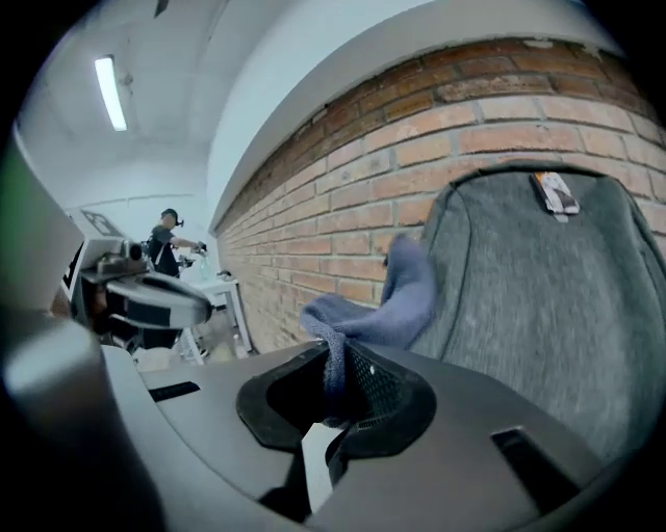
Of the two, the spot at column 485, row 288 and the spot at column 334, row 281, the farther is the spot at column 334, row 281.
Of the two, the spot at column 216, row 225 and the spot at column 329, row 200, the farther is the spot at column 216, row 225.
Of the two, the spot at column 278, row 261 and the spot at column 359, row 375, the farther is the spot at column 278, row 261.
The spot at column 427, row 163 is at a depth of 9.3 in.
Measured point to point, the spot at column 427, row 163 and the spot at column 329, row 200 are 10.1 in apart.
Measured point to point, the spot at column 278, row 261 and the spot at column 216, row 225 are 82.1 in apart.
